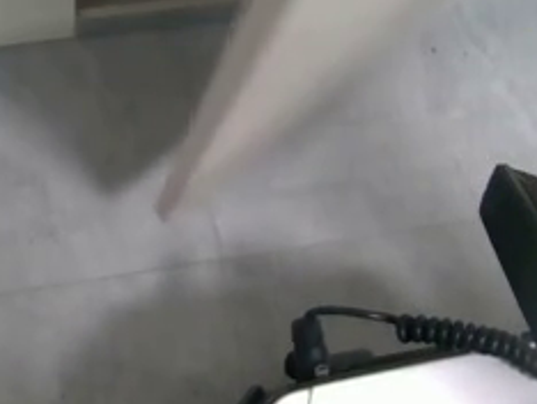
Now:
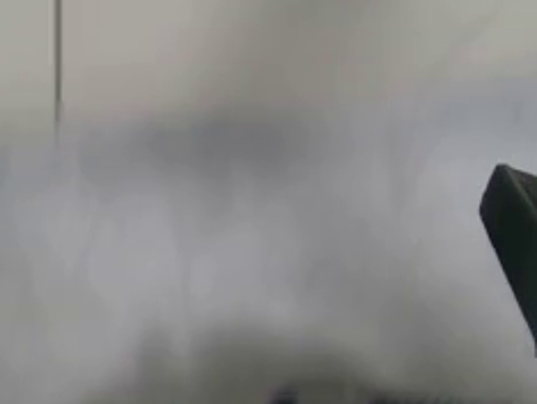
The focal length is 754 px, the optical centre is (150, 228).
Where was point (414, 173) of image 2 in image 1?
[455, 82]
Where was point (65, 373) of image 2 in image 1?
[85, 287]
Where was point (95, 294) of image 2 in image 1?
[115, 207]
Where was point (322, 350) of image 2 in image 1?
[350, 267]
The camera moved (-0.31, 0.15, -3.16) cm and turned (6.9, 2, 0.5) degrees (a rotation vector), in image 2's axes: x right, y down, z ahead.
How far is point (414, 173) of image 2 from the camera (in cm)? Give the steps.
In image 1: (455, 82)
Lens distortion: small
Corrected for the turn = (455, 82) rotated by (-6.9, -2, -0.5) degrees = (419, 173)
Shift in x = 419 - 414 = 5 px, too small to triangulate
Estimated depth ≈ 92.0 cm
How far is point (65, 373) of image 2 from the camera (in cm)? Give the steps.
In image 1: (85, 287)
Lens distortion: small
Corrected for the turn = (85, 287) rotated by (-6.9, -2, -0.5) degrees = (58, 381)
Shift in y = 381 - 373 = 8 px, too small to triangulate
Estimated depth ≈ 80.0 cm
